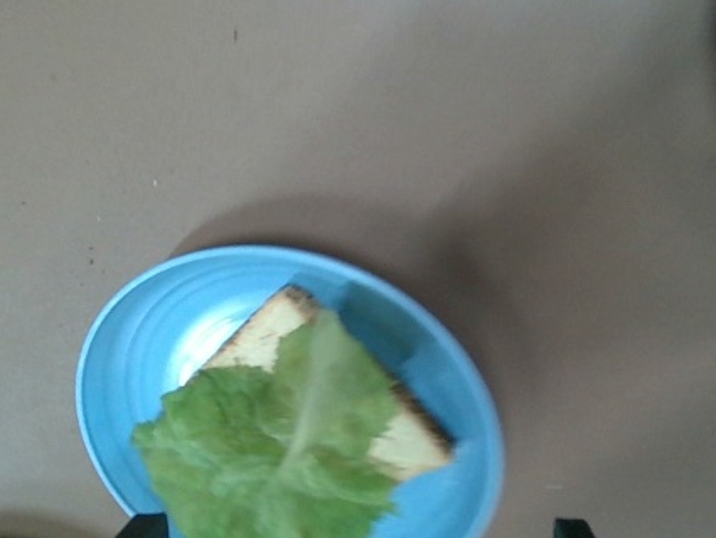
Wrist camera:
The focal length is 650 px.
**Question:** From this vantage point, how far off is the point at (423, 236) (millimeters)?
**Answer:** The camera depth at the point at (423, 236) is 272 millimetres.

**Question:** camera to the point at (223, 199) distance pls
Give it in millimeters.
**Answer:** The camera depth at the point at (223, 199) is 285 millimetres.

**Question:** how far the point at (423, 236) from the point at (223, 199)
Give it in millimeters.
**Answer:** The direct distance between the point at (423, 236) and the point at (223, 199) works out to 87 millimetres.

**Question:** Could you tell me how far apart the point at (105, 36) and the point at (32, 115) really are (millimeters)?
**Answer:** The straight-line distance between the point at (105, 36) and the point at (32, 115) is 51 millimetres.

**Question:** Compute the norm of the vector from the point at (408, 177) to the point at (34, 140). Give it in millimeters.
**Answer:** The estimated distance from the point at (34, 140) to the point at (408, 177) is 164 millimetres.

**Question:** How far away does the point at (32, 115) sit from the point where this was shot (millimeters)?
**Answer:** The point at (32, 115) lies at roughly 290 millimetres from the camera.

